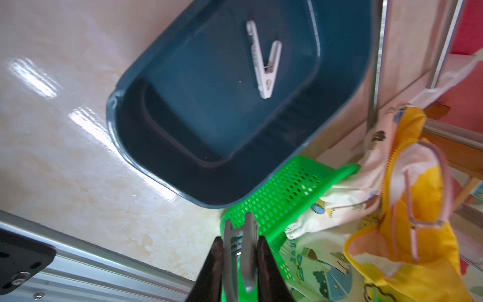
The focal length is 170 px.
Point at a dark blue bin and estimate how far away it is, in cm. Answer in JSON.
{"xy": [195, 128], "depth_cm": 20.5}
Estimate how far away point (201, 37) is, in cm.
16.5
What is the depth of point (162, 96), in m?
0.175
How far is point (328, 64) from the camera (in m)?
0.218
